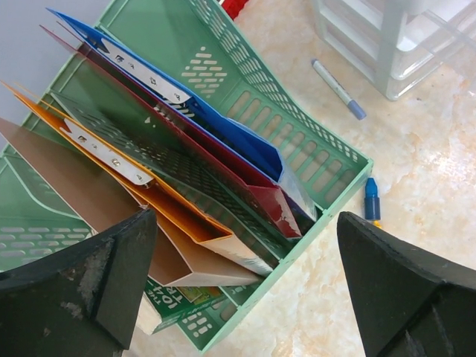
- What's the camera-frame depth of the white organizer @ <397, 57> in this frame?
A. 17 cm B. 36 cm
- B
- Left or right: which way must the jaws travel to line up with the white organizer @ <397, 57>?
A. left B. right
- B
